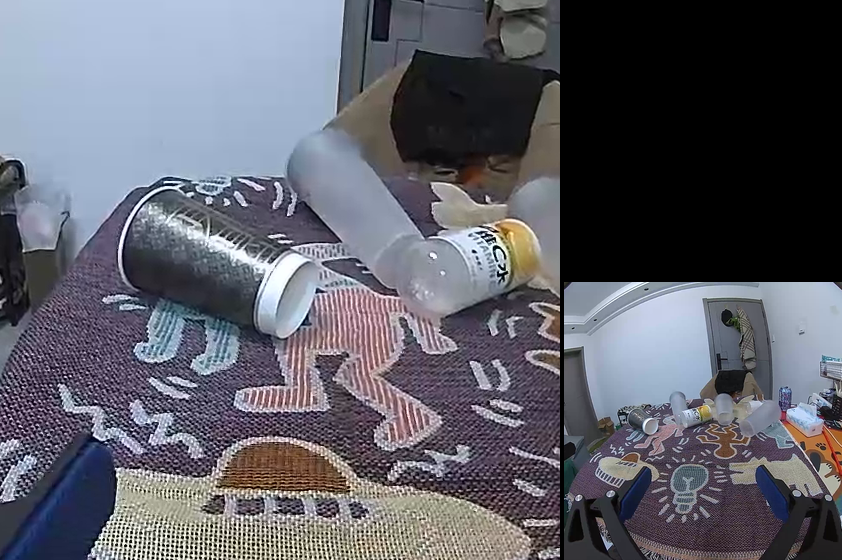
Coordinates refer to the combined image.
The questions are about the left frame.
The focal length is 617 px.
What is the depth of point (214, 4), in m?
1.721
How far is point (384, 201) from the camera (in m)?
0.567
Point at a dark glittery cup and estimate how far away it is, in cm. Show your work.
Position in the image: (213, 256)
Edges: (128, 221), (305, 319)
Apparent size = √((305 - 128)² + (319 - 221)²) = 202 px
Physical size ≈ 15.4 cm
Depth = focal length × physical size / apparent size = 617 × 15.4 / 202 = 47.0 cm
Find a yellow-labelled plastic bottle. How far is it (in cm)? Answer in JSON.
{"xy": [473, 264], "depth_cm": 47.4}
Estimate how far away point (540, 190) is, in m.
0.610
